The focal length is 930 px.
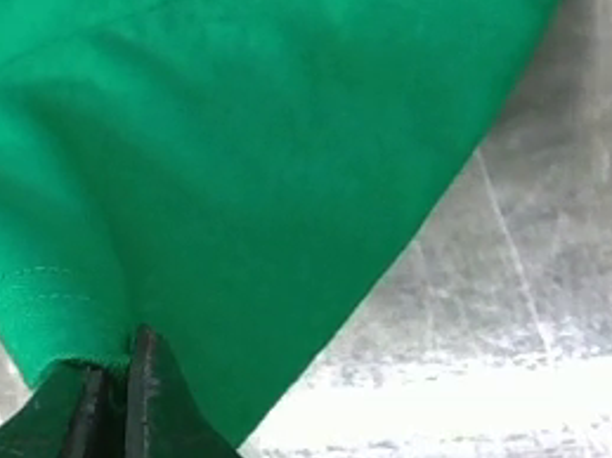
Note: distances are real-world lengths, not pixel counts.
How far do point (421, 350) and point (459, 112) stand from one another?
6.4 centimetres

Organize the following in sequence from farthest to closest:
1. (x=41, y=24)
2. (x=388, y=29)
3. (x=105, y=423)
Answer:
1. (x=41, y=24)
2. (x=388, y=29)
3. (x=105, y=423)

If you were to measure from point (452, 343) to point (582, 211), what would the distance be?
45 mm

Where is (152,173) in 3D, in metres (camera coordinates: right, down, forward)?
(-0.039, -0.014, 0.230)

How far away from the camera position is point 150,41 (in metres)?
0.248

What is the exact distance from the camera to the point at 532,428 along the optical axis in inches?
8.96

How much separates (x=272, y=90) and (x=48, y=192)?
63 mm

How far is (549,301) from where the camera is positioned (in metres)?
0.221

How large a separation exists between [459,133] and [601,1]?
0.039m

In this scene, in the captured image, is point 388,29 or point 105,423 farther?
point 388,29

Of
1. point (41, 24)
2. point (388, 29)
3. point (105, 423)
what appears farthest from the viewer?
point (41, 24)

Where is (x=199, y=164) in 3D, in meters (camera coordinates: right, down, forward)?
(-0.027, -0.016, 0.228)

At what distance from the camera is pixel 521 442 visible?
0.754 ft

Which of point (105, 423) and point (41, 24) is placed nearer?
point (105, 423)

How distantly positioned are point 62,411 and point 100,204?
0.434 feet

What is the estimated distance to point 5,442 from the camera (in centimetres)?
9.3

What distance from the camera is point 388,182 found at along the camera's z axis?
215 mm

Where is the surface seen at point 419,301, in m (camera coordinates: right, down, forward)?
(0.027, 0.018, 0.238)

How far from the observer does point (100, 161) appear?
236 millimetres

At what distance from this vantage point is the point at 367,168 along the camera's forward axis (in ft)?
0.708

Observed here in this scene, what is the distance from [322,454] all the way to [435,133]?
0.328 feet

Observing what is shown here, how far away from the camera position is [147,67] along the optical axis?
0.244 m
